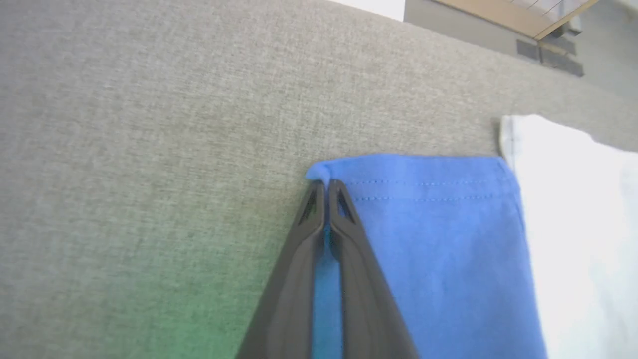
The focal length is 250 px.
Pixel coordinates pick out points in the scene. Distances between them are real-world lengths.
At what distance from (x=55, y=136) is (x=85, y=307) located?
0.220 feet

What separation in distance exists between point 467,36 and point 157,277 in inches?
30.74

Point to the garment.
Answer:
(428,240)

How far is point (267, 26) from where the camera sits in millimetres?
118

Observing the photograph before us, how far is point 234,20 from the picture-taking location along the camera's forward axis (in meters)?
0.116

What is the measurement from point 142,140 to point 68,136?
2.9cm

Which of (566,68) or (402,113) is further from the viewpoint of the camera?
(566,68)

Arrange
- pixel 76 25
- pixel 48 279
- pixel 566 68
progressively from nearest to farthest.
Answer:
pixel 48 279 → pixel 76 25 → pixel 566 68

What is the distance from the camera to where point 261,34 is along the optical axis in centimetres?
11.6

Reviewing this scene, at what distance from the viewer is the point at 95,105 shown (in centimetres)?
9.7

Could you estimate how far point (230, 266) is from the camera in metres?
0.094

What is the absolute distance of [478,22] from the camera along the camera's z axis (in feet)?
2.037

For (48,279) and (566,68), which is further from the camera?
(566,68)

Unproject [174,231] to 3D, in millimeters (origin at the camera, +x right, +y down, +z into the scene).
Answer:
(-55, 24, 94)

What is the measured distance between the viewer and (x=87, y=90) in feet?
0.323

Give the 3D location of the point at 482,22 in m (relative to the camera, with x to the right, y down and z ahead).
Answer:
(0.433, -0.387, 0.624)

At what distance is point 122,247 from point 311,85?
0.334 feet

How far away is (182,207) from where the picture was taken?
0.095 metres
